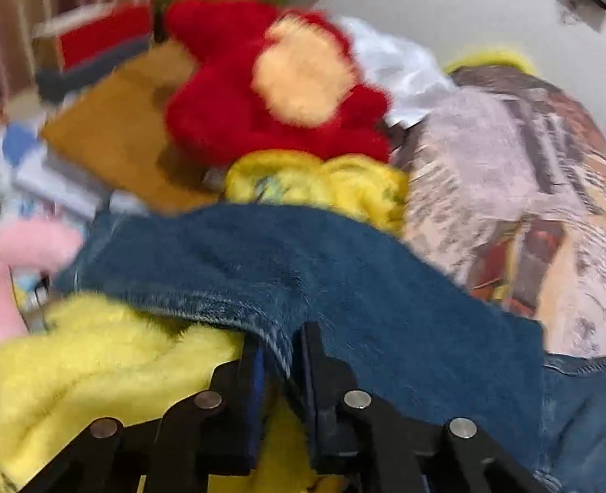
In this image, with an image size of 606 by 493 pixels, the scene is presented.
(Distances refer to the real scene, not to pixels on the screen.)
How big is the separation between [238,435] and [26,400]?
0.12 meters

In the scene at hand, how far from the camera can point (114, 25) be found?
22.66 inches

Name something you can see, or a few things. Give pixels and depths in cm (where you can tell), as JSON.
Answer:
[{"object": "denim sleeve", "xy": [283, 274]}, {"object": "red plush toy", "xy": [272, 95], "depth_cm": 30.6}, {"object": "yellow plush", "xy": [89, 368], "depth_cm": 12.4}]

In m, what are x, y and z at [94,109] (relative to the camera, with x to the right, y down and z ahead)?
(-0.266, -0.178, 0.356)

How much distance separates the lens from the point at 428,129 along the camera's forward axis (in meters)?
0.37

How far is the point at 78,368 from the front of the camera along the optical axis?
0.12 meters

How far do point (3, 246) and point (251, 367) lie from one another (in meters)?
0.39

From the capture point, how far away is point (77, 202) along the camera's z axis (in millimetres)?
350

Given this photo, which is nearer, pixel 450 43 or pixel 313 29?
pixel 313 29

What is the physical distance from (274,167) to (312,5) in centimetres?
146.0

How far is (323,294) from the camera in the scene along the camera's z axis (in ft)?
0.55

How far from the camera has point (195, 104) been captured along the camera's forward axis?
0.28 meters

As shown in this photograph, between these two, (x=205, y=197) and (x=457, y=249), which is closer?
(x=457, y=249)

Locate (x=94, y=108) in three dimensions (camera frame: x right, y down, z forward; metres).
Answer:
(-0.268, -0.181, 0.358)

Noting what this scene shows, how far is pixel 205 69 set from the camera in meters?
0.29

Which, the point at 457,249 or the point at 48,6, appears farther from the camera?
the point at 48,6

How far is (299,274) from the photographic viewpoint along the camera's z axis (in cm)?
17.0

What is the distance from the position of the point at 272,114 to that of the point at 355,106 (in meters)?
0.12
